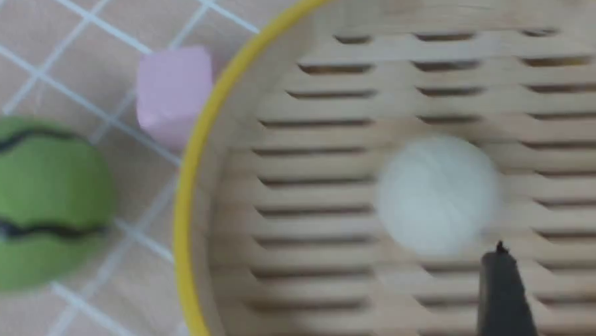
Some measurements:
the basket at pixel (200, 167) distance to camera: 23.5 centimeters
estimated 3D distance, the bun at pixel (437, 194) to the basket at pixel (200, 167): 9.3 centimeters
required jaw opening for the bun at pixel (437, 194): 5.1 centimeters
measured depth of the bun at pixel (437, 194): 22.7 centimeters
